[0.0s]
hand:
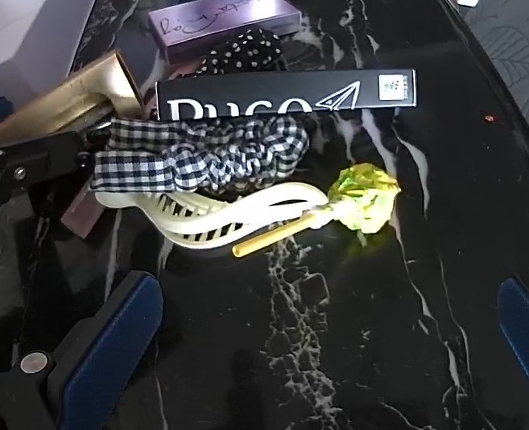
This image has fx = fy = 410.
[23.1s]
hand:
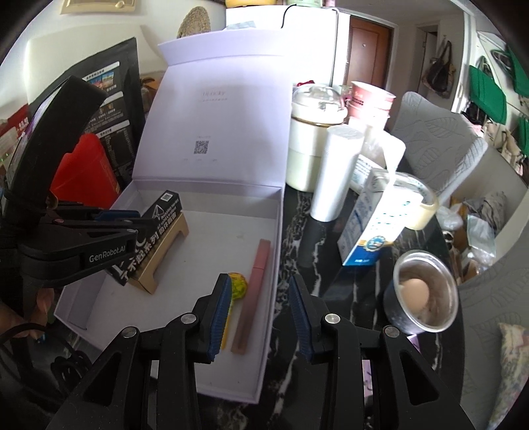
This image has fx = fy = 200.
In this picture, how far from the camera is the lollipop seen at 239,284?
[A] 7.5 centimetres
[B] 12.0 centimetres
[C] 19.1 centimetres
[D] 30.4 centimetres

C

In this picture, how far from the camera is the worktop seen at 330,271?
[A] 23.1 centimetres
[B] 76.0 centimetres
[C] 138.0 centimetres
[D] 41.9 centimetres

A

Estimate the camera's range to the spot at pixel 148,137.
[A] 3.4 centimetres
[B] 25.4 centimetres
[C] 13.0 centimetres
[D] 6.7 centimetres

B

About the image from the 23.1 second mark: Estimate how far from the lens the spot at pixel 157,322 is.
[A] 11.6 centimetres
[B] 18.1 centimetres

B

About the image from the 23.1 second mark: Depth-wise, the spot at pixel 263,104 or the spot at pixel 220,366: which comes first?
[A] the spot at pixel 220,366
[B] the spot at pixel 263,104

A

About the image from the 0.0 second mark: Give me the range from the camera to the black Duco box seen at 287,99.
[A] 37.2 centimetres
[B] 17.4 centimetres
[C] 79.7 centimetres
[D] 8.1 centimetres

B

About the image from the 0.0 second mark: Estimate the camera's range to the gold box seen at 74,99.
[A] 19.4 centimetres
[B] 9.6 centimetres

A

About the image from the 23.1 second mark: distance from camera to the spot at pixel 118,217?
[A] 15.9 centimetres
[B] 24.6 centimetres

A

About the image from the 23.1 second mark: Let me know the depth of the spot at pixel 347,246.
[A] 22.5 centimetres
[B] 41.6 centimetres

A

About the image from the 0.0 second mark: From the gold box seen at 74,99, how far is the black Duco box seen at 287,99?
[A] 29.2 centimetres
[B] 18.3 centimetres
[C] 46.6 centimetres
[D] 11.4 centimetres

D

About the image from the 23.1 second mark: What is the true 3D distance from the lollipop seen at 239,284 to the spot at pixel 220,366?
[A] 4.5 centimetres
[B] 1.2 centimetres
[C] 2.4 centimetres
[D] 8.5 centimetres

D

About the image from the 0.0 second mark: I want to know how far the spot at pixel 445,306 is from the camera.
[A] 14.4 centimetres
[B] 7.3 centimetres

A

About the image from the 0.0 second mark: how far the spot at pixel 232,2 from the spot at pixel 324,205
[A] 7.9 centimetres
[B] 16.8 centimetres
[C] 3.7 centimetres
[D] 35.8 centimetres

B

